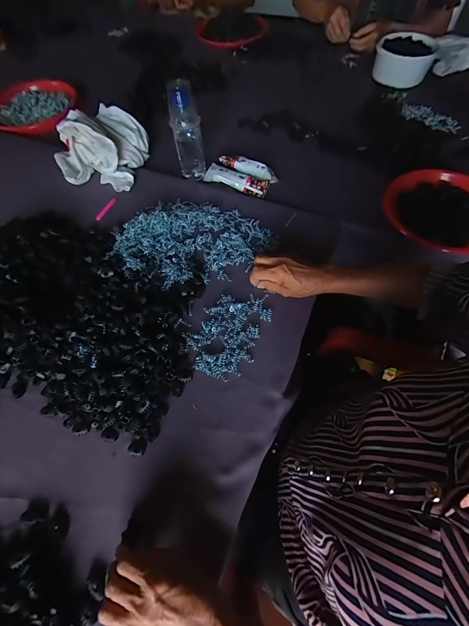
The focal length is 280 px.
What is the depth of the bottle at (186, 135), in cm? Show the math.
Opposite edges: (180, 78), (193, 179)
Actual size ≈ 21.4 cm
Size in the image = sqrt((193 - 180)^2 + (179 - 78)^2) = 102 px
Depth = focal length * actual size / size in the image = 280 * 21.4 / 102 = 58.7 cm
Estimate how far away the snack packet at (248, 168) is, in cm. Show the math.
Opposite edges: (218, 158), (277, 179)
Actual size ≈ 14.3 cm
Size in the image = sqrt((277 - 218)^2 + (179 - 158)^2) = 63 px
Depth = focal length * actual size / size in the image = 280 * 14.3 / 63 = 63.6 cm
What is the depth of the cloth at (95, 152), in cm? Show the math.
Opposite edges: (54, 154), (149, 154)
Actual size ≈ 21.6 cm
Size in the image = 149 - 54 = 95 px
Depth = focal length * actual size / size in the image = 280 * 21.6 / 95 = 63.7 cm
